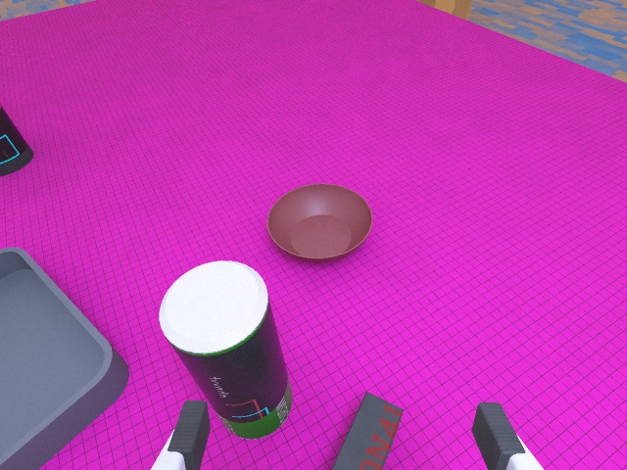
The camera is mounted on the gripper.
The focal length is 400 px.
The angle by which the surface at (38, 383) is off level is 0 deg.
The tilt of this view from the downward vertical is 43 deg.
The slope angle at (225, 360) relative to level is 90 deg.
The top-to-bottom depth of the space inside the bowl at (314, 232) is 0.026 m.
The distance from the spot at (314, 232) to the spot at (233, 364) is 0.222 m.
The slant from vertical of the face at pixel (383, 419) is 90 deg.
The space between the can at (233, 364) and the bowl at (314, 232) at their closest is 0.090 m.
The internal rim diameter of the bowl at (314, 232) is 0.097 m.
